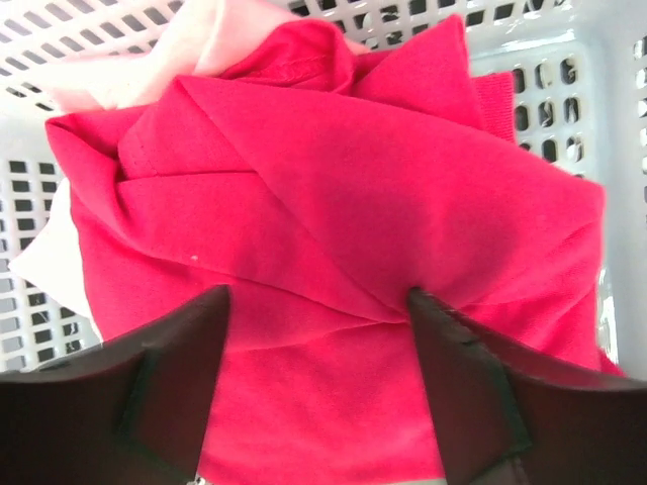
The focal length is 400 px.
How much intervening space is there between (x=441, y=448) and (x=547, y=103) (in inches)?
5.54

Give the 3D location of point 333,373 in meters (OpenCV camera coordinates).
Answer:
(0.003, 0.051, 0.159)

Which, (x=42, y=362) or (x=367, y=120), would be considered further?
(x=42, y=362)

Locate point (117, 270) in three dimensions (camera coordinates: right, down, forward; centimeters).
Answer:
(-8.9, 1.0, 16.8)

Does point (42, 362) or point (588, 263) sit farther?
point (42, 362)

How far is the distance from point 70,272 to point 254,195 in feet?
0.39

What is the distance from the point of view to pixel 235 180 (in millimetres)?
144

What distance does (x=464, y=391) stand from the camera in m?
0.09

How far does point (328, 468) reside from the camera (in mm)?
167

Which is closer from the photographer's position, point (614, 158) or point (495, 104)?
point (495, 104)

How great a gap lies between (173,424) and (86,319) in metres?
0.17

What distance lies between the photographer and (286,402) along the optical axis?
0.16 m

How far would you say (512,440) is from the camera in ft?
0.23

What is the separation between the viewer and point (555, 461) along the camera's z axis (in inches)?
2.38

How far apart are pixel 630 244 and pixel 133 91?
20.3 centimetres

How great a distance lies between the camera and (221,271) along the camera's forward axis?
0.15m

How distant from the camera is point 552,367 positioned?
2.99 inches

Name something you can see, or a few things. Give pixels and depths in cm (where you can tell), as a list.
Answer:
- white mesh basket [566, 81]
- crumpled crimson-red t-shirt [344, 192]: 12.9 cm
- lighter pink shirt [202, 40]: 13.8 cm
